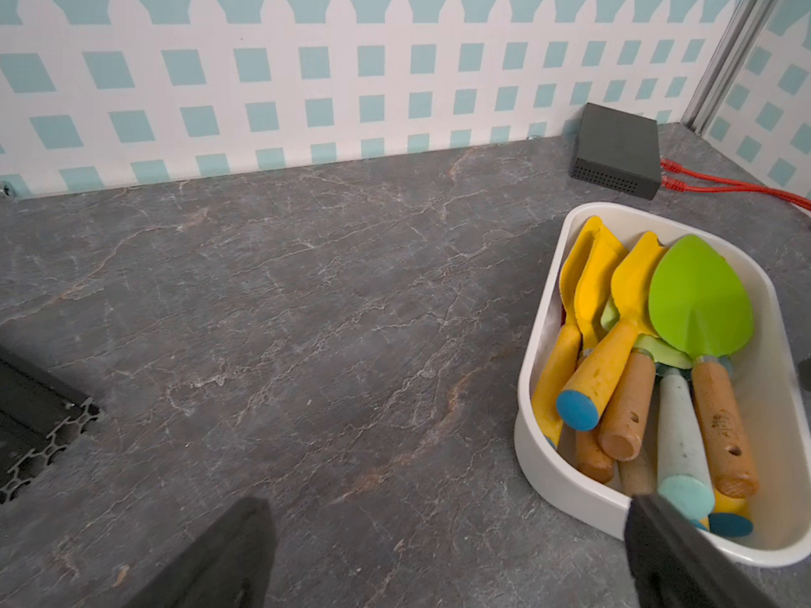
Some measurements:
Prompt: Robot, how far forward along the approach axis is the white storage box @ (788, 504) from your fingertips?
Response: 3.5 inches

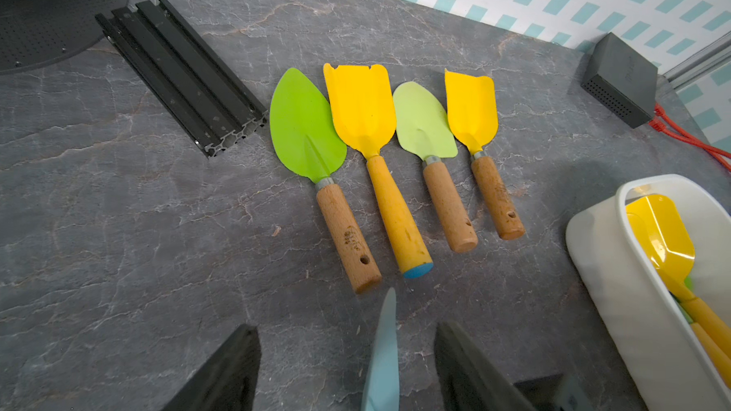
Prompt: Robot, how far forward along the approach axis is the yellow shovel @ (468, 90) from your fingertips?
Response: 10.5 inches

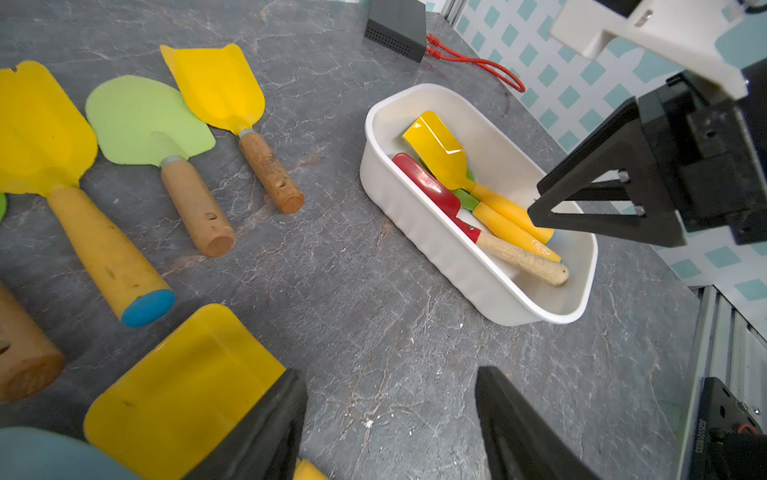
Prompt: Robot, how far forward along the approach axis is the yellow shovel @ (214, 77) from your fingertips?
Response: 8.8 inches

